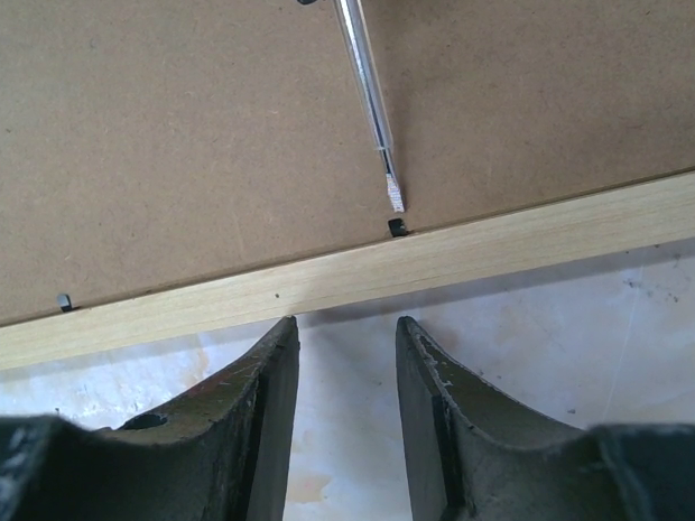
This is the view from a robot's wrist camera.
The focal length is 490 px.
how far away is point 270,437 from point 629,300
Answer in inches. 4.1
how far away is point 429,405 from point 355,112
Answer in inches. 3.4
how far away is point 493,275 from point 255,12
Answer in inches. 4.0
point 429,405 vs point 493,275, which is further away point 493,275
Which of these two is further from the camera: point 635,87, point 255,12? point 255,12
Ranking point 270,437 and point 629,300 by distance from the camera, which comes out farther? point 629,300
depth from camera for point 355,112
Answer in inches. 5.4
